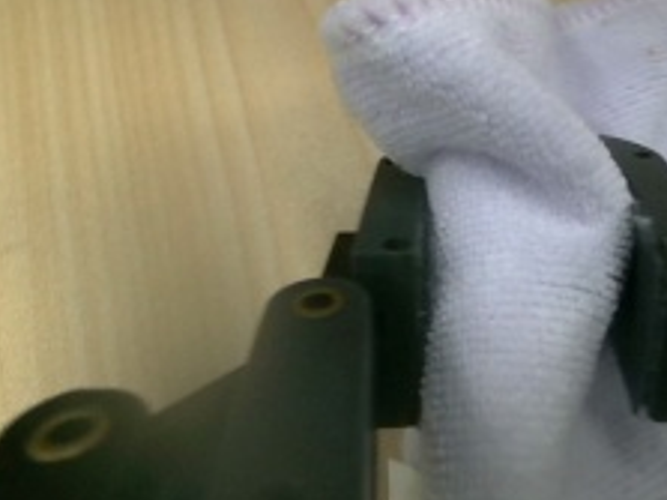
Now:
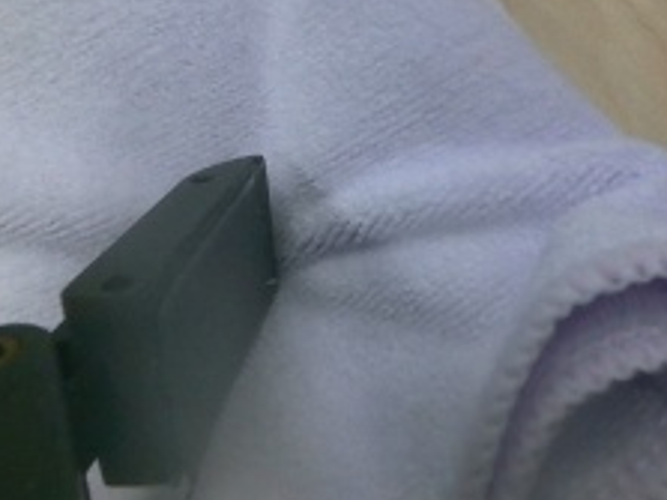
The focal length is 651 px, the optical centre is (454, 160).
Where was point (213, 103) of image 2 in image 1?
out of view
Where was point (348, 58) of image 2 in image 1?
out of view
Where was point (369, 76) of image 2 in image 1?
out of view
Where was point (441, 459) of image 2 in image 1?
out of view
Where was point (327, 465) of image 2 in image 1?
out of view
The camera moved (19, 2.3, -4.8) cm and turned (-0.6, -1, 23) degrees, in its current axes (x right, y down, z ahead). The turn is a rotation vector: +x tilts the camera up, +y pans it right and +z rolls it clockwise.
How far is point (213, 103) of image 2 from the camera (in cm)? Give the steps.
In image 1: out of view, so can't triangulate
Estimated depth ≈ 10.9 cm
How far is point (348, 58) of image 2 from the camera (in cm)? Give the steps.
In image 1: out of view, so can't triangulate
Estimated depth ≈ 10.0 cm
